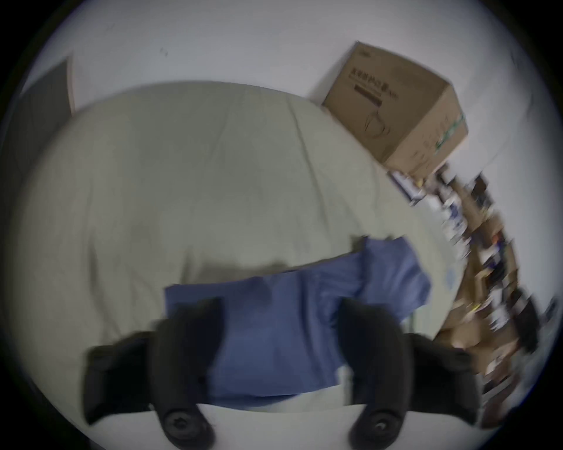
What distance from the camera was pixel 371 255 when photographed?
25.3cm

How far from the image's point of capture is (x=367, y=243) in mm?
275

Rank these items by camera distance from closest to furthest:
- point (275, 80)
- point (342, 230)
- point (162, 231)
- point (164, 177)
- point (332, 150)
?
point (162, 231) < point (164, 177) < point (342, 230) < point (332, 150) < point (275, 80)

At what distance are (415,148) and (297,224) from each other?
2.233 feet

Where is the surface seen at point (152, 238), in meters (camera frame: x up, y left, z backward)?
(-0.018, 0.172, -0.178)

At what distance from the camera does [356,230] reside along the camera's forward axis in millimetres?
308

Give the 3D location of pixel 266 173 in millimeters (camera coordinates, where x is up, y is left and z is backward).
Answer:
(99, 30, -305)

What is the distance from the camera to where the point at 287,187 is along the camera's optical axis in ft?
1.00

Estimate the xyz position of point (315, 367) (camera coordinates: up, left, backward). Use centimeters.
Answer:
(-17.2, -4.0, -15.1)

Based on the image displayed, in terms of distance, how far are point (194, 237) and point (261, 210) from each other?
0.355 ft

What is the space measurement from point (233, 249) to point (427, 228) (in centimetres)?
67.5

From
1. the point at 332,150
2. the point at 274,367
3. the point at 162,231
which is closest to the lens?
the point at 274,367

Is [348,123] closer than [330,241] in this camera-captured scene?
No

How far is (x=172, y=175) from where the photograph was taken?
235mm

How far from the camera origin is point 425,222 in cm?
48.4

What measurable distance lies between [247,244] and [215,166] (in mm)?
161

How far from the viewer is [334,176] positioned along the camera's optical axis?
382 mm

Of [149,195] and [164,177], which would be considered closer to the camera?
[149,195]

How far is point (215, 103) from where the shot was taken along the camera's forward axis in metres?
0.41

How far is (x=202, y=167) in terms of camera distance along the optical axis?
0.26 meters

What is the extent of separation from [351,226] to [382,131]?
1.775 ft

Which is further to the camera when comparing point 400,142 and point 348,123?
point 348,123

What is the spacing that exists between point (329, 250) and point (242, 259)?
0.457ft
